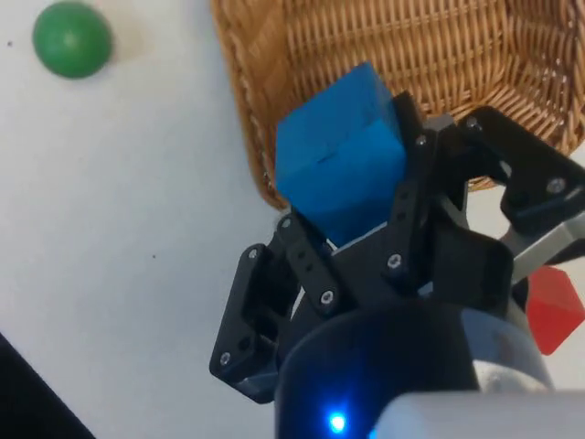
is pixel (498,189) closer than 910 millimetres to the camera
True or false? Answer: True.
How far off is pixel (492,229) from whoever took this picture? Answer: About 42 centimetres.
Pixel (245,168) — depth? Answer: About 40 centimetres.
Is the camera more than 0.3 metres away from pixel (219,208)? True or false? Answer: True.
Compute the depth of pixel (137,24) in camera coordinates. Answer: About 35 centimetres.
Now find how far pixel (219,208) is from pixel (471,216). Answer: About 19 centimetres.
